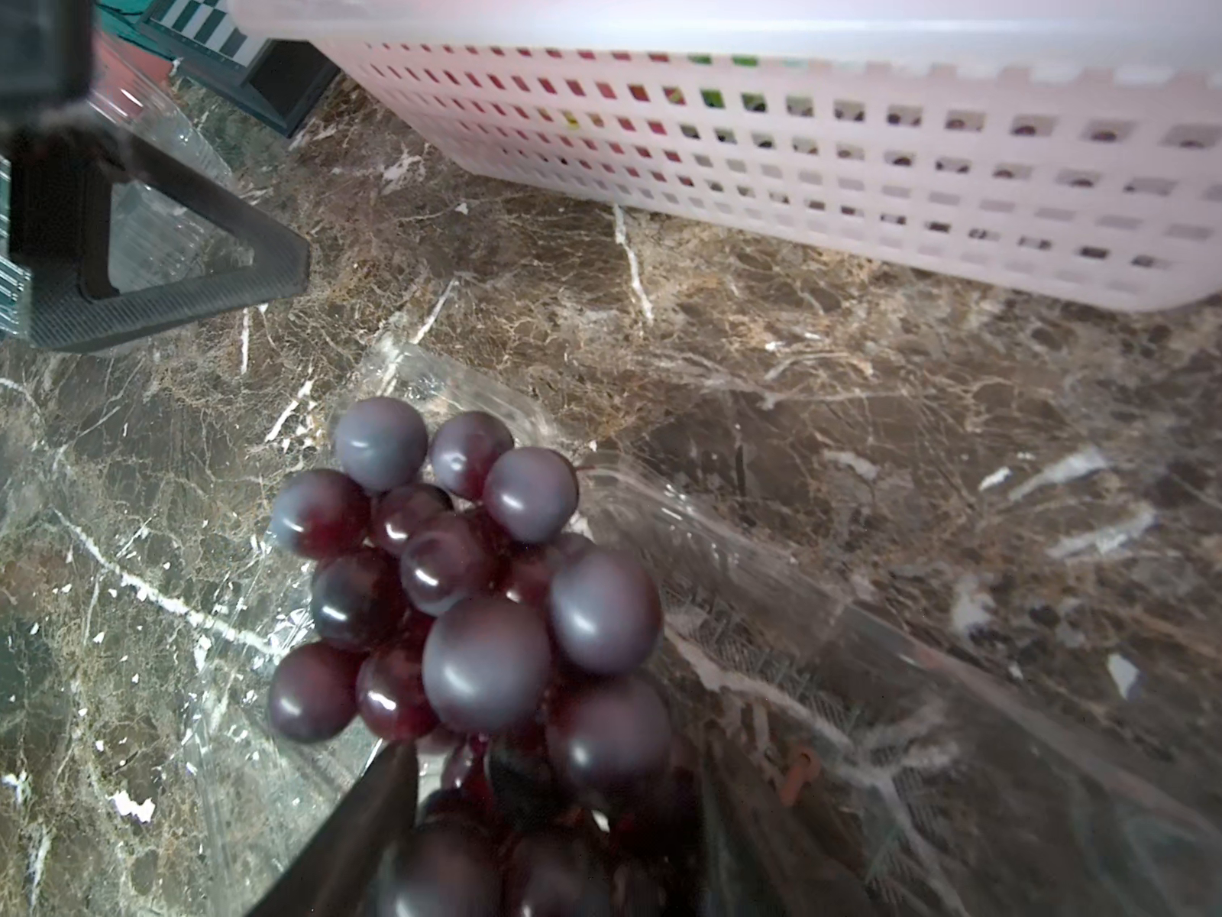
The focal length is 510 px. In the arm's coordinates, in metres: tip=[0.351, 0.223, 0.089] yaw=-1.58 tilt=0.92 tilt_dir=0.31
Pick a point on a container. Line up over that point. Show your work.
Container: pixel (970, 804)
Spot straight below the gripper: (556, 765)
Gap right in the picture ≈ 0.080 m
Gap up in the picture ≈ -0.010 m
Picture right, in the arm's axes = (cos(yaw), sin(yaw)) = (cos(-1.58), sin(-1.58)) = (-0.009, -1.000)
Picture up, in the arm's axes = (-sin(yaw), cos(yaw)) = (1.000, -0.009)
Move = gap right × picture right + gap up × picture up = 0.080 × (-0.009, -1.000) + (-0.010) × (1.000, -0.009) = (-0.011, -0.080) m
Goal = tip + move = (0.351, 0.223) + (-0.011, -0.080) = (0.340, 0.143) m
Length of the move = √((-0.011)² + (-0.080)²) = 0.081 m
Lined up before the move (within 0.02 m)? 0.081 ≥ 0.02, so no
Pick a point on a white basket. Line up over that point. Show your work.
White basket: pixel (1103, 186)
Spot straight below the gripper: (556, 765)
Gap right in the picture ≈ 0.115 m
Gap up in the picture ≈ 0.102 m
Picture right, in the arm's axes = (cos(yaw), sin(yaw)) = (cos(-1.58), sin(-1.58)) = (-0.009, -1.000)
Picture up, in the arm's axes = (-sin(yaw), cos(yaw)) = (1.000, -0.009)
Move = gap right × picture right + gap up × picture up = 0.115 × (-0.009, -1.000) + 0.102 × (1.000, -0.009) = (0.101, -0.116) m
Goal = tip + move = (0.351, 0.223) + (0.101, -0.116) = (0.452, 0.107) m
Length of the move = √(0.101² + (-0.116)²) = 0.154 m
Lined up before the move (within 0.02 m)? 0.154 ≥ 0.02, so no
